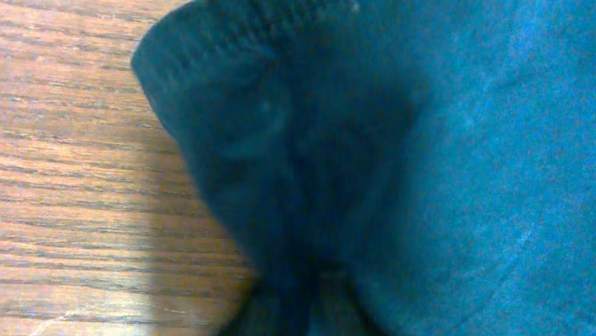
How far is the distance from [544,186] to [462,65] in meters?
0.057

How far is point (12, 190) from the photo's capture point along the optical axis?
0.096 metres

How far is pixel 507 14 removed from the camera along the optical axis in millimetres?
116

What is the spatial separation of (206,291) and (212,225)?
22 millimetres

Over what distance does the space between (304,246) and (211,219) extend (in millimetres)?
33

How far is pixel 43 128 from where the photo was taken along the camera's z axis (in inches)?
3.85

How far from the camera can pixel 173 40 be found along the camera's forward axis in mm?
102

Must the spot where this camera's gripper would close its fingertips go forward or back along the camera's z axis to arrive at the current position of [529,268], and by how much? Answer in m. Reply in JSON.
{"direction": "forward", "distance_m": 0.019}

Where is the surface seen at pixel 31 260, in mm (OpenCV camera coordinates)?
(-86, 29, 96)

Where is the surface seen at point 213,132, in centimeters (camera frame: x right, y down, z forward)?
(-2.9, -1.2, 10.2)

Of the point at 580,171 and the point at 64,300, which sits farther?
the point at 580,171

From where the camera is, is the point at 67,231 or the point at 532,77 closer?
the point at 67,231

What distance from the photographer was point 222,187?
102 mm

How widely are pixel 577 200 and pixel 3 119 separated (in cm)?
20.8

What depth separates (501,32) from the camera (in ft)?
0.380

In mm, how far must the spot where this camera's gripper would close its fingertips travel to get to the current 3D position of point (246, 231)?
23

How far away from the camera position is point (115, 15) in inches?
4.01

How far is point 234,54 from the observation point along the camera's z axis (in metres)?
0.104

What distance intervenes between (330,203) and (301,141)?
0.024 metres

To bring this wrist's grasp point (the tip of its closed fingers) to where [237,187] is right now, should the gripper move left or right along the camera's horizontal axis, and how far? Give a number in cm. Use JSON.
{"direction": "left", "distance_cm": 2.0}

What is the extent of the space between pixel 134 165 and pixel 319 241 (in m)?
0.068

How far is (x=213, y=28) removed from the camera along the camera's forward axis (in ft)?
0.340

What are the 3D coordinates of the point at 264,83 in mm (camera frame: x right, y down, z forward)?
(-12, -29, 104)

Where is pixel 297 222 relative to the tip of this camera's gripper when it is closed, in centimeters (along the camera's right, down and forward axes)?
(0.0, -1.5, 0.9)
